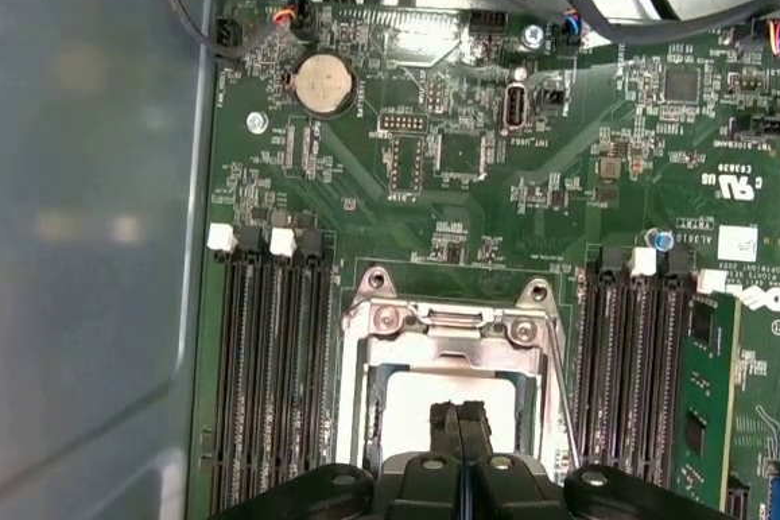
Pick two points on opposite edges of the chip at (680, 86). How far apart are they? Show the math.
Real span ≈ 1.1 cm
Opposite edges: (664, 86), (698, 86)
Span in pixels = 698 − 664 = 34 px
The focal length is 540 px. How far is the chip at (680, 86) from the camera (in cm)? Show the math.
Depth = focal length × real span ÷ span in pixels = 540 × 1.1 ÷ 34 = 17.5 cm
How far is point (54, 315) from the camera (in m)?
0.12
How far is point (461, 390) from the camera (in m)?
0.18
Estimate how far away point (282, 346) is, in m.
0.18
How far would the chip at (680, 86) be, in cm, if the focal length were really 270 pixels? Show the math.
Depth = focal length × real span ÷ span in pixels = 270 × 1.1 ÷ 34 = 8.7 cm
